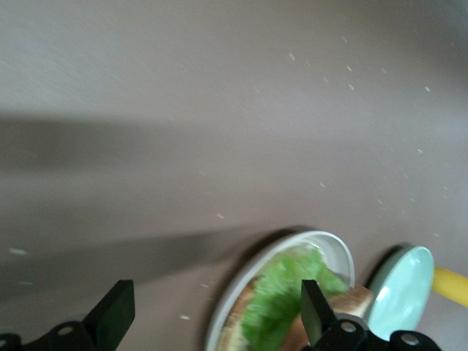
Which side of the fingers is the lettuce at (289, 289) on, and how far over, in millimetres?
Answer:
Measured sideways from the fingers, the position of the lettuce at (289, 289) is 60 mm to the right.
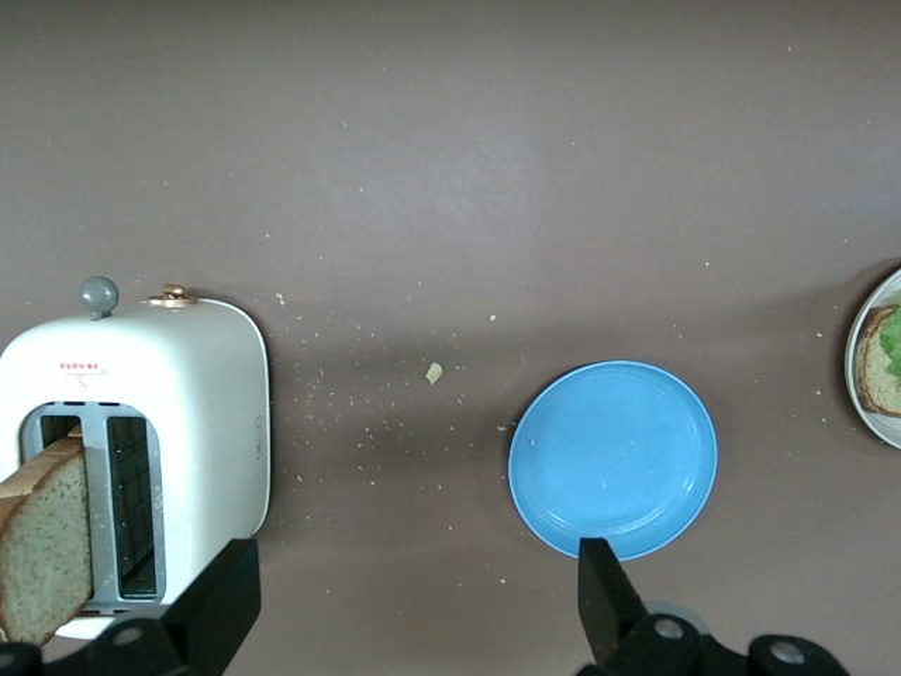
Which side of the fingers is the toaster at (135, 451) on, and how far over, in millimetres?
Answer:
Measured sideways from the fingers, the position of the toaster at (135, 451) is 215 mm to the left.
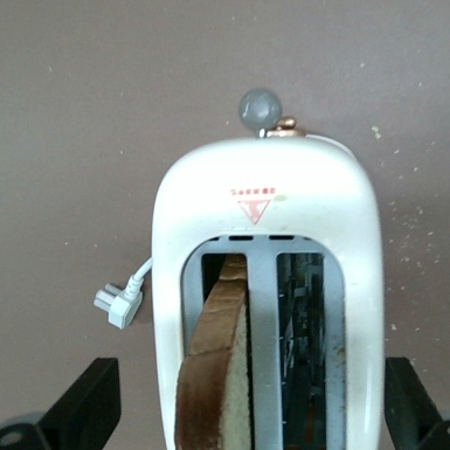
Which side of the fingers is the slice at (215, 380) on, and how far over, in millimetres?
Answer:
Measured sideways from the fingers, the position of the slice at (215, 380) is 17 mm to the left.
